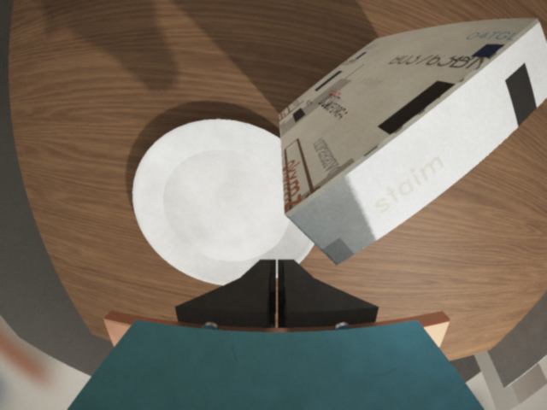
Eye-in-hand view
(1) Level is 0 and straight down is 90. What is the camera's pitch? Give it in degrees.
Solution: 60
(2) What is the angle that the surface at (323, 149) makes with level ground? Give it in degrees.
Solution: 90
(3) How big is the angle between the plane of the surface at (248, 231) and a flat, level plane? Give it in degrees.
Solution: 0
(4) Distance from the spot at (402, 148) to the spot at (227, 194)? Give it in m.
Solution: 0.16
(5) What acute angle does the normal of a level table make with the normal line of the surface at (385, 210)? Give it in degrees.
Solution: 0
